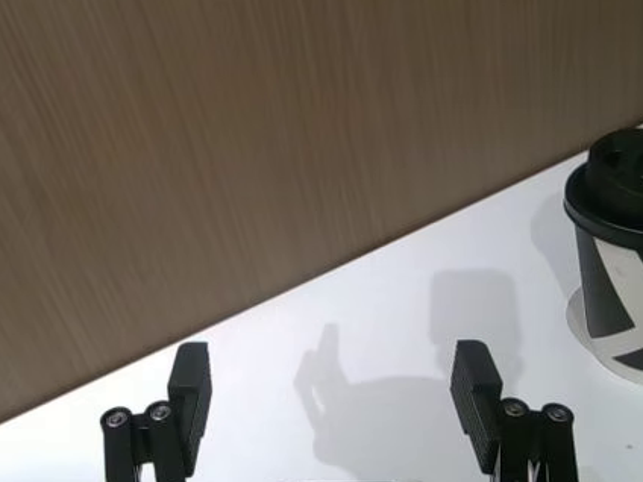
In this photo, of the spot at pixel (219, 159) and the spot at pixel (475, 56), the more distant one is the spot at pixel (475, 56).
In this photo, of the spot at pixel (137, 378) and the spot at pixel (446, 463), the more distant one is the spot at pixel (137, 378).
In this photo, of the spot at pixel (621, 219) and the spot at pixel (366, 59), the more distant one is the spot at pixel (366, 59).
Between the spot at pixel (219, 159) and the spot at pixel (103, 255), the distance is 9.0 centimeters.
